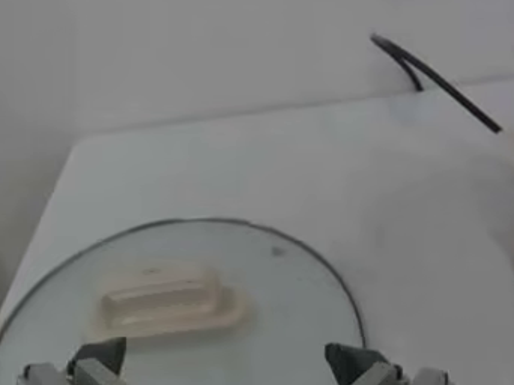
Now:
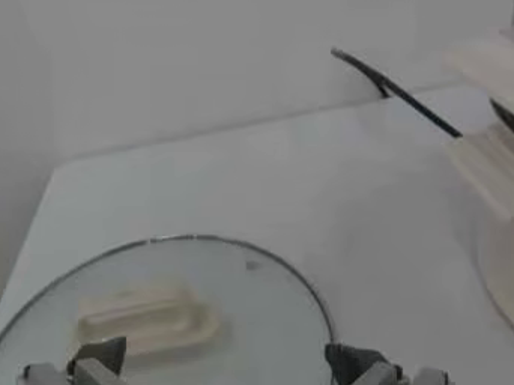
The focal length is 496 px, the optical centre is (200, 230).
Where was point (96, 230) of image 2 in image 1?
[118, 207]
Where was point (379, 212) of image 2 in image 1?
[412, 206]
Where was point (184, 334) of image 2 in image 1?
[210, 317]
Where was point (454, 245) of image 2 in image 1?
[491, 244]
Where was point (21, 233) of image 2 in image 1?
[37, 207]
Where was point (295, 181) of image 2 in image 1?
[324, 169]
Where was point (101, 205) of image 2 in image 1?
[123, 182]
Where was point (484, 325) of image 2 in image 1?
out of view
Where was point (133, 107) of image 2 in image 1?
[159, 84]
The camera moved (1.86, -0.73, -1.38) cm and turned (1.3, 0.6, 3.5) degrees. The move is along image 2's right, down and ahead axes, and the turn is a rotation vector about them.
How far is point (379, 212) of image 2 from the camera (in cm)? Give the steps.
In image 1: (412, 206)
Lens distortion: small
With the camera's turn undone = (412, 206) rotated by (-1.3, -0.6, -3.5) degrees = (404, 205)
Parallax in x = 404 − 379 = 25 px
Pixels from centre = 404 − 200 = 204 px
Depth = (focal length × move right − pixels from centre × move ahead) ÷ parallax = (496 × 1.86 − 204 × (-1.38)) ÷ 25 = (922.56 − (-281.52)) ÷ 25 = 1204.08 ÷ 25 = 48.2 cm
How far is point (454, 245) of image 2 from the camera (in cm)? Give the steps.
In image 1: (491, 244)
Lens distortion: small
With the camera's turn undone = (491, 244) rotated by (-1.3, -0.6, -3.5) degrees = (485, 238)
Parallax in x = 485 − 454 = 31 px
Pixels from centre = 485 − 200 = 285 px
Depth = (focal length × move right − pixels from centre × move ahead) ÷ parallax = (496 × 1.86 − 285 × (-1.38)) ÷ 31 = (922.56 − (-393.3)) ÷ 31 = 1315.86 ÷ 31 = 42.4 cm
